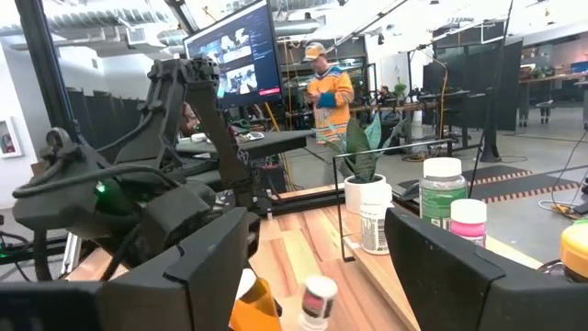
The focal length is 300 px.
Question: Would cropping away the right half of this picture keep the white lid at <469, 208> in view?
Answer: No.

Question: If a finger tracing straight across the picture must touch the small white bottle at <377, 200> before the white lid, does it start from the left or right?
Answer: Left.

